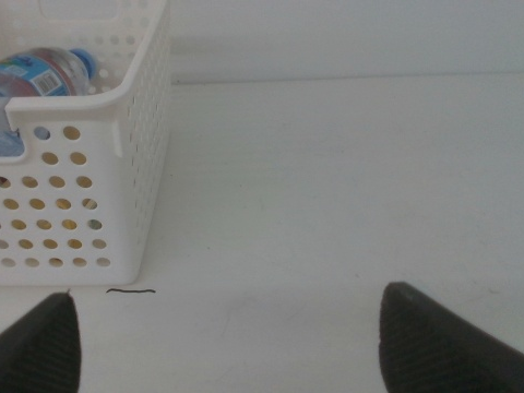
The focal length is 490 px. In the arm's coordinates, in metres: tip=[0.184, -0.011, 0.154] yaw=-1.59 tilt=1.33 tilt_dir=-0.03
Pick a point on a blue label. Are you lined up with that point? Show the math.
Blue label: at (25, 66)
Where the gripper would land if lowered straight down: below the picture
Gap right in the picture ≈ -0.134 m
Gap up in the picture ≈ 0.264 m
Picture right, in the arm's axes = (cos(yaw), sin(yaw)) = (cos(-1.59), sin(-1.59)) = (-0.019, -1.000)
Picture up, in the arm's axes = (-sin(yaw), cos(yaw)) = (1.000, -0.019)
Move = gap right * picture right + gap up * picture up = -0.134 * (-0.019, -1.000) + 0.264 * (1.000, -0.019) = (0.267, 0.129) m
Goal = tip + move = (0.184, -0.011) + (0.267, 0.129) = (0.451, 0.118) m
Length of the move = sqrt(0.267^2 + 0.129^2) = 0.297 m
Lined up (within 0.02 m)? 0.297 >= 0.02, so no
